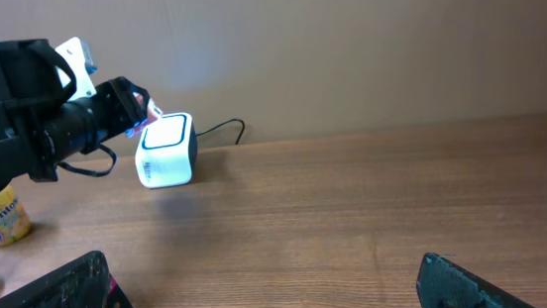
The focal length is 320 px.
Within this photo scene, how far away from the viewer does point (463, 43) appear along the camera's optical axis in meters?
0.554

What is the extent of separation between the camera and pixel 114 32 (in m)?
0.579

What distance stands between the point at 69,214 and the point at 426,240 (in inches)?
19.98

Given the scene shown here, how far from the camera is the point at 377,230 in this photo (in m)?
0.376

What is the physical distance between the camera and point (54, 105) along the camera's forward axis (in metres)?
0.322

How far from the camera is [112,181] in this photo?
57.8cm

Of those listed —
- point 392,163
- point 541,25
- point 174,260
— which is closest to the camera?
point 174,260

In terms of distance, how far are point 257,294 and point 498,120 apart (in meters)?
0.541

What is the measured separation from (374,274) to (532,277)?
0.448 feet

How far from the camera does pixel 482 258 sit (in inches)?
12.67

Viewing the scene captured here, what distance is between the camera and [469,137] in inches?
21.64

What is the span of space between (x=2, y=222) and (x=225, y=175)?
0.319 meters

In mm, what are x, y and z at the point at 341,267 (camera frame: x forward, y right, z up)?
(333, 69, -117)

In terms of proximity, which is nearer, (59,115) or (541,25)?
(59,115)

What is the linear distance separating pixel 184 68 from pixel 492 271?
1.797 ft

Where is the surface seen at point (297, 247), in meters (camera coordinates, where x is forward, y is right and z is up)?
(0.369, 0.027, -0.106)

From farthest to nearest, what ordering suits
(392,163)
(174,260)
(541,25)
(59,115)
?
1. (541,25)
2. (392,163)
3. (174,260)
4. (59,115)

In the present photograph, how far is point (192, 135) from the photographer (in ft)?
1.821

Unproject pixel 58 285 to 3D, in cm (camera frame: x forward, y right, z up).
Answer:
(7.1, -4.9, -3.0)

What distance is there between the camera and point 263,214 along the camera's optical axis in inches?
16.97

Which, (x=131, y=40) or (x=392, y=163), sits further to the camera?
(x=131, y=40)

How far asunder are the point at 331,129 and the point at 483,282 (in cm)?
57.1
